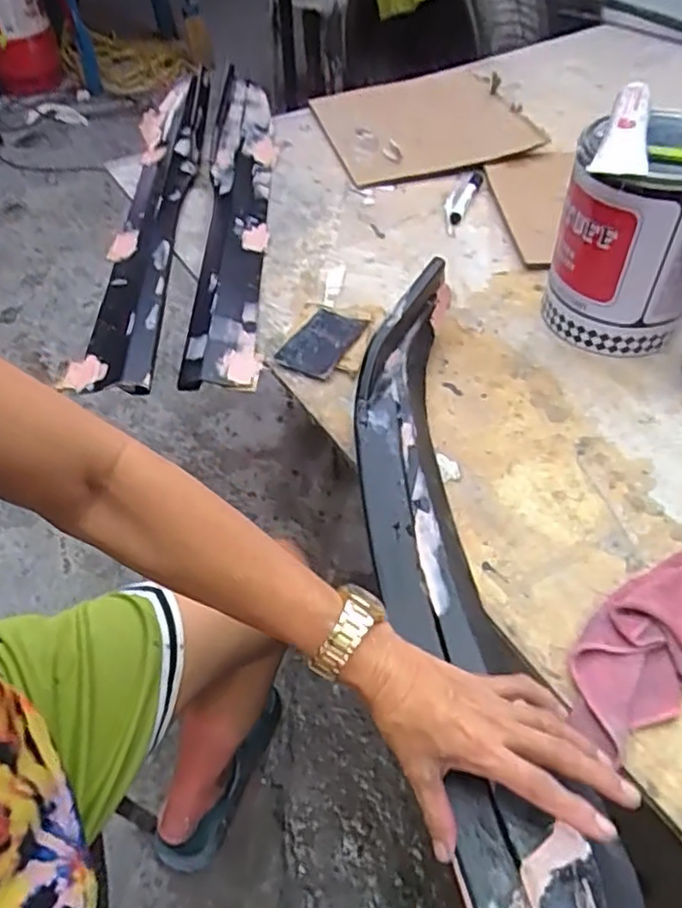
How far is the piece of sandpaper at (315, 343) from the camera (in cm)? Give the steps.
Opposite edges: (274, 360), (368, 322)
Actual span ≈ 12.1 cm
Span in pixels = √((368 − 274)² + (360 − 322)²) = 101 px
Focal length ≈ 660 px
Distance from the camera = focal length × actual span / span in pixels = 660 × 12.1 / 101 = 79.1 cm
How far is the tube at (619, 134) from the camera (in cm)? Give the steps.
Opposite edges: (629, 82), (626, 175)
Actual span ≈ 9.1 cm
Span in pixels = √((629 − 626)² + (175 − 82)²) = 93 px
Distance from the camera = focal length × actual span / span in pixels = 660 × 9.1 / 93 = 64.6 cm
